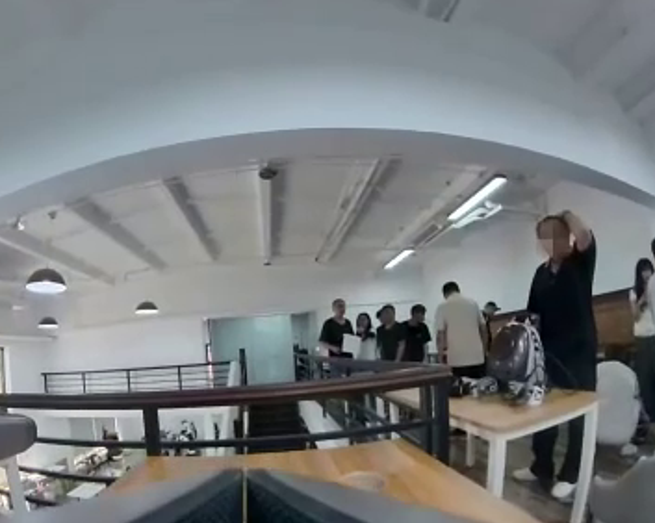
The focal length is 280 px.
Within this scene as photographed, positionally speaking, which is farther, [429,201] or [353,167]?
[429,201]

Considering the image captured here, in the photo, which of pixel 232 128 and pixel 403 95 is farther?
pixel 403 95

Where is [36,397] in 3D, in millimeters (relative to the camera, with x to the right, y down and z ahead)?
(-1330, 577, 723)

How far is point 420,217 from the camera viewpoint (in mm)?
5526

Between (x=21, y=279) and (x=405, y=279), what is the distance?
8941mm

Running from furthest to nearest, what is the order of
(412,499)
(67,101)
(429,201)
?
(429,201), (67,101), (412,499)

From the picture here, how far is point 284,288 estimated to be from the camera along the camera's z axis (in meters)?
6.348

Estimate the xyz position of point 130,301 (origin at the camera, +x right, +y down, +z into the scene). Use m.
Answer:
(-4.614, 0.776, 5.482)

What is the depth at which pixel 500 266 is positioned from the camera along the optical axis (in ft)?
16.482

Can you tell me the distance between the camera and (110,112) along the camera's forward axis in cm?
123.4

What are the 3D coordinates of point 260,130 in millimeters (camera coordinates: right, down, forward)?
(-289, -636, 1306)

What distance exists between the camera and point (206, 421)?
548.1 centimetres

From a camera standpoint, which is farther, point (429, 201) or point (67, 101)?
point (429, 201)

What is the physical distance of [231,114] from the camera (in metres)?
1.322

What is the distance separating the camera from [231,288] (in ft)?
19.948

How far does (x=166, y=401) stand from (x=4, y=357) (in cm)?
774.5

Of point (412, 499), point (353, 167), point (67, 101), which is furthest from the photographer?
point (353, 167)

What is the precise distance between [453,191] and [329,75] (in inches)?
141.19

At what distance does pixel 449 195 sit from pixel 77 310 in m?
8.298

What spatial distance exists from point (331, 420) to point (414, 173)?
3.667m

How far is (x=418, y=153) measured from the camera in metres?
1.646

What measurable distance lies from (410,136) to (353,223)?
4.045 meters

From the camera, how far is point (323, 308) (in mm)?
6359
